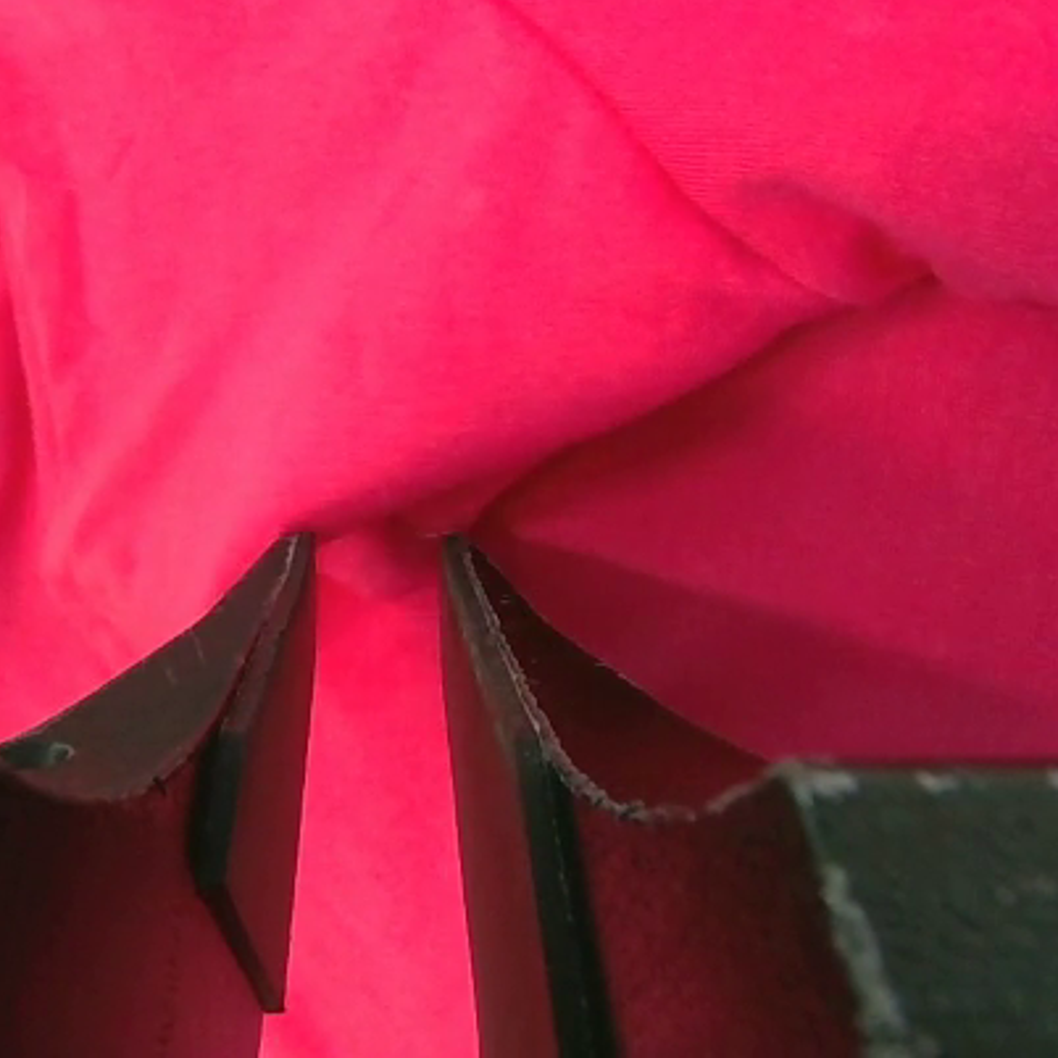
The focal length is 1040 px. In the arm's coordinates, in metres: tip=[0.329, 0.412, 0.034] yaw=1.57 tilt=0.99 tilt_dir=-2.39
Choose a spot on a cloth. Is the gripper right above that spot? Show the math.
Cloth: at (669, 196)
Going straight down, the gripper lands at: (412, 555)
Error right in the picture ≈ 0.044 m
Error up in the picture ≈ 0.052 m
Picture right, in the arm's axes = (cos(yaw), sin(yaw)) = (cos(1.57), sin(1.57)) = (0.001, 1.000)
Picture up, in the arm's axes = (-sin(yaw), cos(yaw)) = (-1.000, 0.001)
Move = error right * picture right + error up * picture up = 0.044 * (0.001, 1.000) + 0.052 * (-1.000, 0.001) = (-0.052, 0.044) m
Target = tip + move = (0.329, 0.412) + (-0.052, 0.044) = (0.277, 0.456) m
Distance to move = sqrt((-0.052)^2 + 0.044^2) = 0.068 m
Lined up (within 0.02 m)? 0.068 >= 0.02, so no
